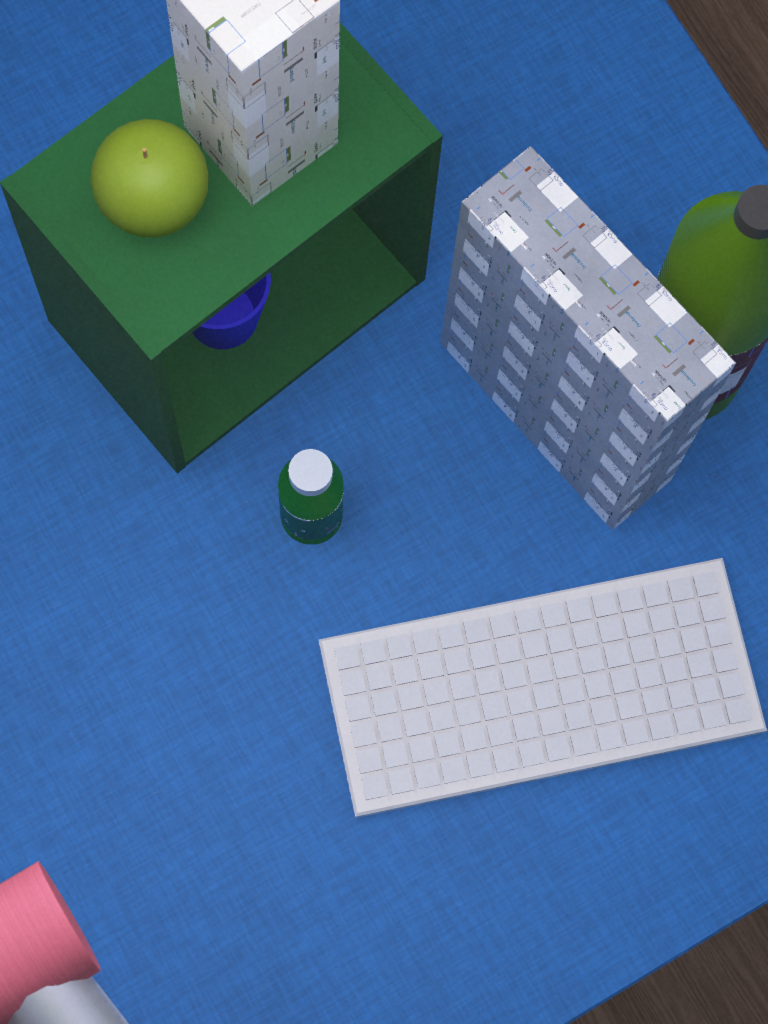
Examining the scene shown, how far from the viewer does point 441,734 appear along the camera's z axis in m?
1.600

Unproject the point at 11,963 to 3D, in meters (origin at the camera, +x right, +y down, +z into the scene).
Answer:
(-0.167, 0.203, 1.012)

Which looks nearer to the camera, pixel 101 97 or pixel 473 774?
pixel 473 774

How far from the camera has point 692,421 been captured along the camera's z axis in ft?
4.866

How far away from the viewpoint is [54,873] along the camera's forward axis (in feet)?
5.198

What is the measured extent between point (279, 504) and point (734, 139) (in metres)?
0.464

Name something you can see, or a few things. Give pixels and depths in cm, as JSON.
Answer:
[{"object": "keyboard", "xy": [540, 687], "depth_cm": 161.0}]

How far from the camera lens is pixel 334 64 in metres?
1.334

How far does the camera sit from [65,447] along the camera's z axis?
1664 millimetres

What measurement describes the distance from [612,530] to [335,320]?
260 millimetres

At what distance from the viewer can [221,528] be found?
165.1 cm

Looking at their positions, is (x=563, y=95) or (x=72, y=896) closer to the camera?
(x=72, y=896)

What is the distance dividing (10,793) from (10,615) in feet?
0.424

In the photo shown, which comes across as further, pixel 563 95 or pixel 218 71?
pixel 563 95

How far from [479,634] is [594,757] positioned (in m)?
0.120

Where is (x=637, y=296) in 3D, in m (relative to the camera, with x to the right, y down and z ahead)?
(0.159, -0.135, 1.414)

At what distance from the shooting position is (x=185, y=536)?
5.411 feet

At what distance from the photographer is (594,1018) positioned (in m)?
2.440
